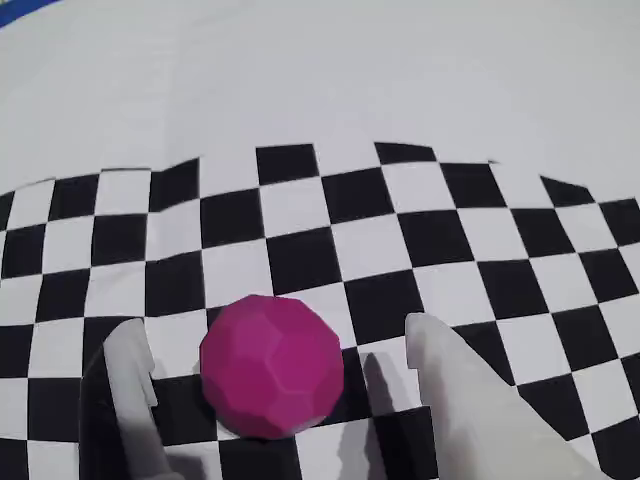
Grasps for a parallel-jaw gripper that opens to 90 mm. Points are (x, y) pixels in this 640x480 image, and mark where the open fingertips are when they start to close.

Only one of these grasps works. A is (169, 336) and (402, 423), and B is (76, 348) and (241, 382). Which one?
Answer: A

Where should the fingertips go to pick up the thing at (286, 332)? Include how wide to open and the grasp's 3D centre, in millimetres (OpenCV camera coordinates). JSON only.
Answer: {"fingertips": [[173, 411], [385, 362]], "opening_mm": 55, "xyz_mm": [-20, 37, 129]}

